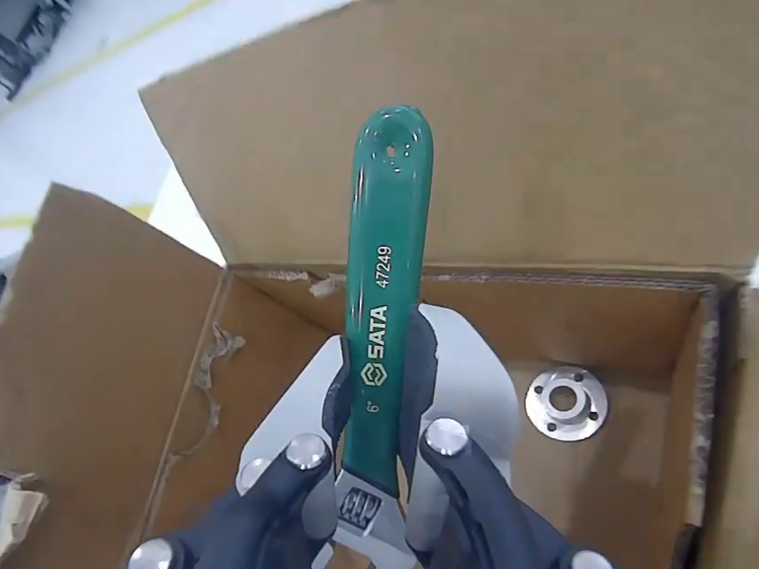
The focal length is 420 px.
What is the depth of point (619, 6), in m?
0.128
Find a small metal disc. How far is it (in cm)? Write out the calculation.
Position in the image: (566, 404)
Edge pixels: (566, 366), (566, 442)
Span in pixels = 442 - 366 = 76 px
Real span ≈ 5.6 cm
Distance from the camera = focal length × real span / span in pixels = 420 × 5.6 / 76 = 30.9 cm
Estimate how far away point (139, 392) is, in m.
0.267
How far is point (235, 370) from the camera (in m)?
0.320
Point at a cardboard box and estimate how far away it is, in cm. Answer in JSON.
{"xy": [537, 116], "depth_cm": 15.9}
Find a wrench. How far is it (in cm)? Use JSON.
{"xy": [390, 248], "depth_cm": 12.3}
